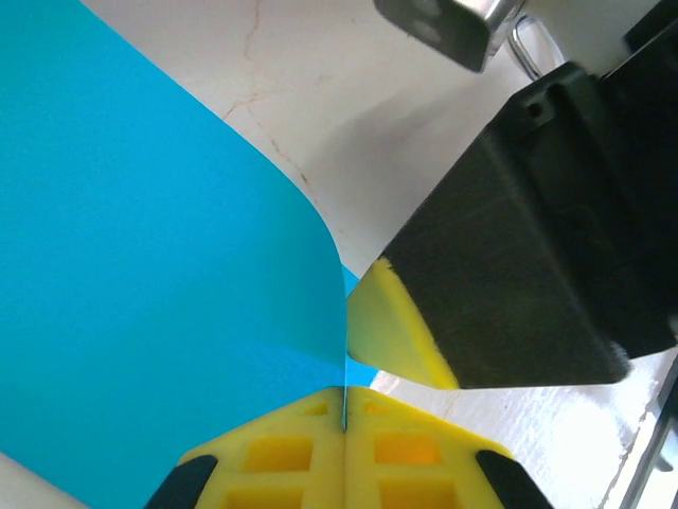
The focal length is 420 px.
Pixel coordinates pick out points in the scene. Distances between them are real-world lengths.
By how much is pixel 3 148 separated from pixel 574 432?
24.2 cm

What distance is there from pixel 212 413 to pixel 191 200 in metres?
0.07

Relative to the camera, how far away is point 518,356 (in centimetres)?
8.8

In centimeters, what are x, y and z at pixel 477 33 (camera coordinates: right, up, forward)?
(3.6, 5.8, 10.8)

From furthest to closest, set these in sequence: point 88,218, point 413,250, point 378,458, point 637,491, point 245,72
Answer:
point 637,491, point 245,72, point 88,218, point 413,250, point 378,458

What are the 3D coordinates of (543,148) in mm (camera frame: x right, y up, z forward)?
(43, 22, 87)

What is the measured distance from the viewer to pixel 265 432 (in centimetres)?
7.1

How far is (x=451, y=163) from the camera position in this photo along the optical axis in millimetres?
190

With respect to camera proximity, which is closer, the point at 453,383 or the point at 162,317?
the point at 453,383

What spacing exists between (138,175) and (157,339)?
0.167ft

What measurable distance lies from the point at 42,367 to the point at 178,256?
0.04 m

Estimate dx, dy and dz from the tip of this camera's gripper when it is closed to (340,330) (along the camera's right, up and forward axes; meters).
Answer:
(-0.001, 0.008, 0.055)

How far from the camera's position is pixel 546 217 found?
8.7 cm

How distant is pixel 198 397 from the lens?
123 mm

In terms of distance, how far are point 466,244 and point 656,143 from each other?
0.04 meters

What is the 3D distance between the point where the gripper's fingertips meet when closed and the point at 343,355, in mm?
53

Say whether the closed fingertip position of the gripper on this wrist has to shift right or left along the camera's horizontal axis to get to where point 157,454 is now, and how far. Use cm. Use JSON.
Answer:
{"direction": "left", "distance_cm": 5.3}

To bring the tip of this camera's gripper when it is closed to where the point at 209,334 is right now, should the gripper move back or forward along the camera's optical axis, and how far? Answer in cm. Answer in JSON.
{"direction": "forward", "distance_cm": 3.5}

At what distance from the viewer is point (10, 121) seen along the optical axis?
11.7 cm

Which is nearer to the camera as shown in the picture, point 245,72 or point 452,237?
point 452,237

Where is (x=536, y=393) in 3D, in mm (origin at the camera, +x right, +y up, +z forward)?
(87, -62, 183)

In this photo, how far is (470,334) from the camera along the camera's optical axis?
0.09m

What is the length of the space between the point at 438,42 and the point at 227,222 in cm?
8.6

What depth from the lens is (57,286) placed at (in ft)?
0.37

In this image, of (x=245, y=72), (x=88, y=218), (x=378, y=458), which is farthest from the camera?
(x=245, y=72)

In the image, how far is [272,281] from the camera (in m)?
0.14

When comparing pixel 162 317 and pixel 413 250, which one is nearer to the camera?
pixel 413 250
